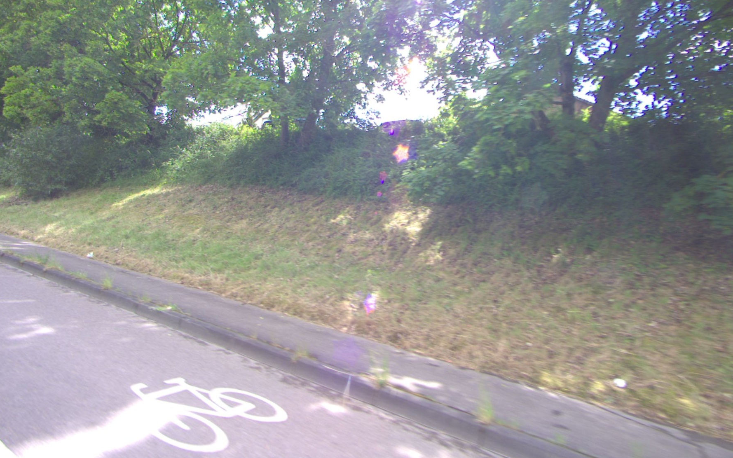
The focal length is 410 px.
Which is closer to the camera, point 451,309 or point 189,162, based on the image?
point 451,309

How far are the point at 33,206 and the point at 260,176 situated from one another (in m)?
9.65

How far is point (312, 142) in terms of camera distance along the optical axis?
1548cm

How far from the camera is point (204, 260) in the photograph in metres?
8.76

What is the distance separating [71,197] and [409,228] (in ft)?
48.8

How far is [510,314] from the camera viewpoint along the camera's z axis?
18.9 feet

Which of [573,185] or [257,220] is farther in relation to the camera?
[257,220]

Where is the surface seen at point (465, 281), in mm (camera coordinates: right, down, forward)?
(1712, 883, 7022)

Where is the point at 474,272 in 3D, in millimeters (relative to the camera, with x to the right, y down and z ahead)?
(1942, 758, 7301)

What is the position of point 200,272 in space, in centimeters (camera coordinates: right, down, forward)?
(-336, 84, 821)

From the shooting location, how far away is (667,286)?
6080 millimetres

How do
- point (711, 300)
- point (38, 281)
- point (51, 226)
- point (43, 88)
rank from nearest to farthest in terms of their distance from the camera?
1. point (711, 300)
2. point (38, 281)
3. point (51, 226)
4. point (43, 88)

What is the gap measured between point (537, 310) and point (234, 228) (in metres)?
7.79

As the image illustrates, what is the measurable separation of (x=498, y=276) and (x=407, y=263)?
5.69 feet

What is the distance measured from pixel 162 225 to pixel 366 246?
21.0ft

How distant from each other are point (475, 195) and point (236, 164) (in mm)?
9015

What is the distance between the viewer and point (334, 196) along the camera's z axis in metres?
11.8

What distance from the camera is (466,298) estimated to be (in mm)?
6390

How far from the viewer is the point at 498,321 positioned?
556 cm

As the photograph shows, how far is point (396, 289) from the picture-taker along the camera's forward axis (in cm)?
679

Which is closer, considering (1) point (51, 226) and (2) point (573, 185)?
(2) point (573, 185)

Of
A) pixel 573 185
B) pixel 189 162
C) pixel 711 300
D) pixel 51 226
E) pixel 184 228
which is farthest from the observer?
pixel 189 162

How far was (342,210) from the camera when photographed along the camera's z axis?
10993mm
